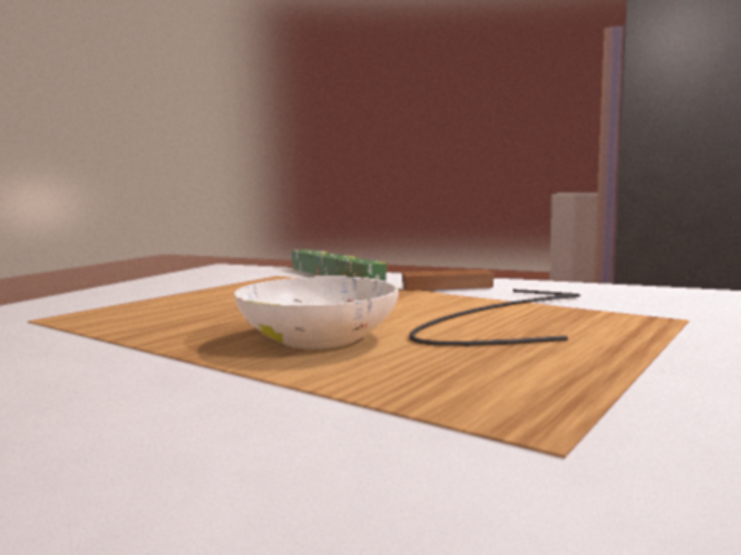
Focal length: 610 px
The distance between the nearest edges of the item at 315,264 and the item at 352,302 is 15 cm.
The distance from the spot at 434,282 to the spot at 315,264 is 17 cm.
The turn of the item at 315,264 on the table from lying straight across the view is 56 deg.
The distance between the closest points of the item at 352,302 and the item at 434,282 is 14 cm.
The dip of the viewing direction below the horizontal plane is 9 deg.
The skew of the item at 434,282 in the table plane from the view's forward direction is 84 deg.
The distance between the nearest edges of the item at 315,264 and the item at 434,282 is 2 cm.
